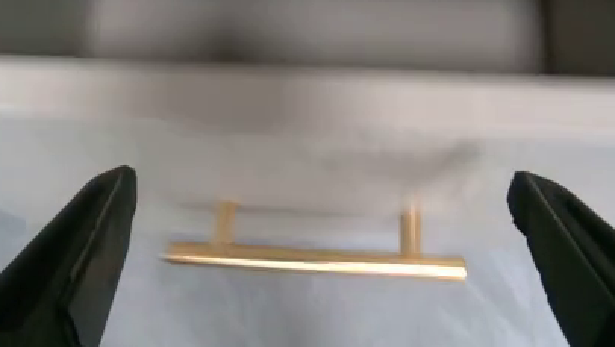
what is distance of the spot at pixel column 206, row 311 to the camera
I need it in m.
The spot at pixel column 206, row 311 sits about 0.612 m away.
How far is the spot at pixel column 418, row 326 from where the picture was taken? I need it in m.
Depth: 0.608 m.
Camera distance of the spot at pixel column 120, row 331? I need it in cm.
Roughly 60.4 cm.
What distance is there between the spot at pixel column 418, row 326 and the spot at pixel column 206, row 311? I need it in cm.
The distance is about 26.5 cm.
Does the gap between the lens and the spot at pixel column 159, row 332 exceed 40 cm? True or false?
True
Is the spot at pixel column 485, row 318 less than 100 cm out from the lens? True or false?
True
